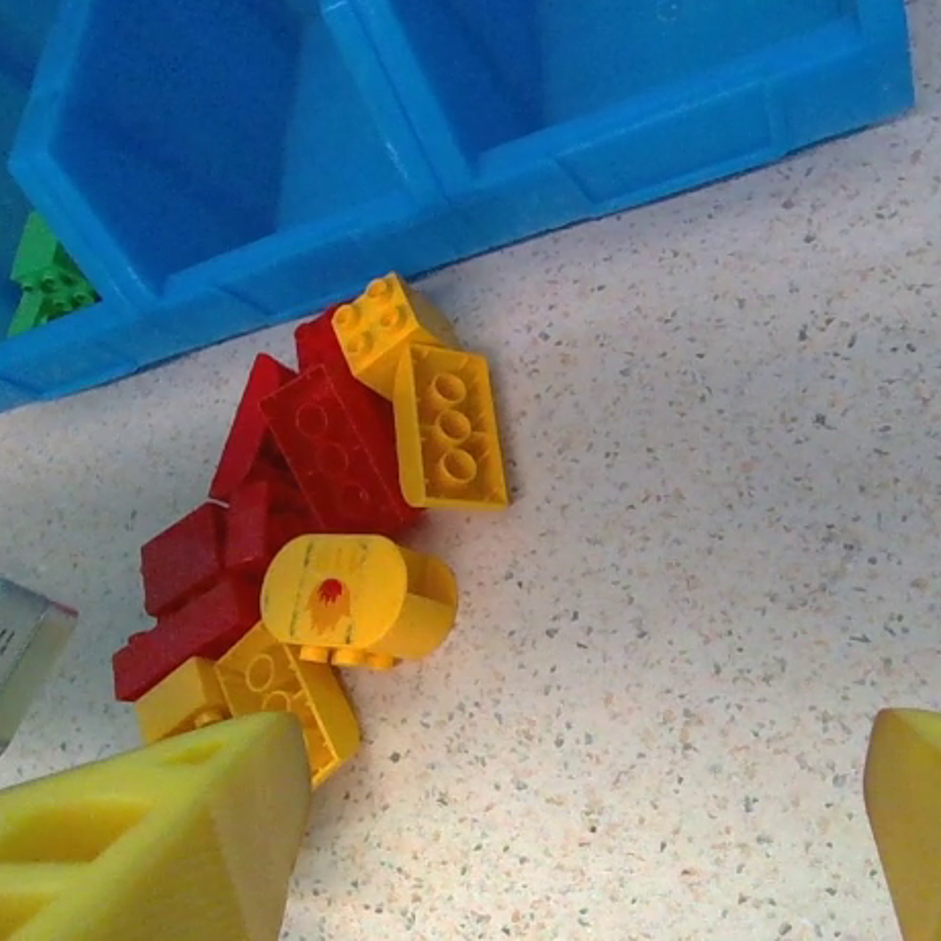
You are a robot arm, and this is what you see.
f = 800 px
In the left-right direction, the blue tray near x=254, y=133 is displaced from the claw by 17 centimetres left.
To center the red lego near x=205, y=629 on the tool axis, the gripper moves 14 centimetres left and 11 centimetres down.
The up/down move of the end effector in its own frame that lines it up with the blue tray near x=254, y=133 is 4 centimetres up.
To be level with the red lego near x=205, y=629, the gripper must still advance 16 centimetres.
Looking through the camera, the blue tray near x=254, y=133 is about 40 centimetres away.
